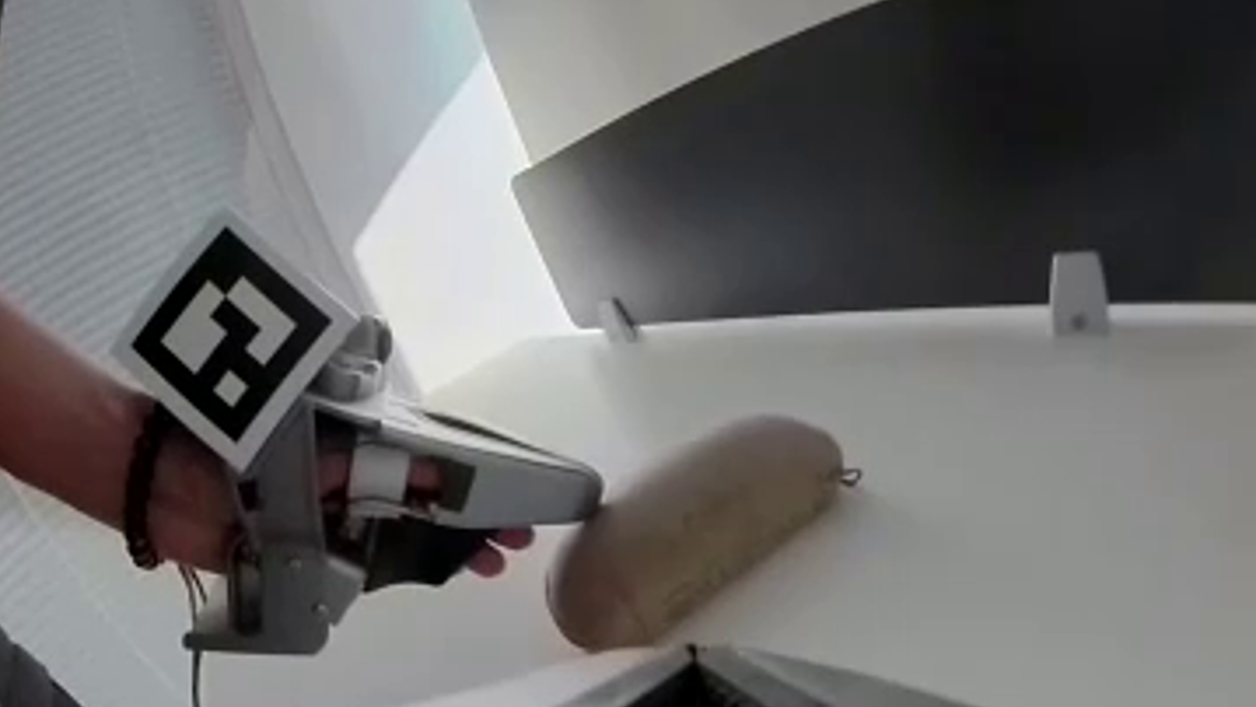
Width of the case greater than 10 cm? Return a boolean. false
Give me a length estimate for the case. I'd put the case at 15.9 cm.
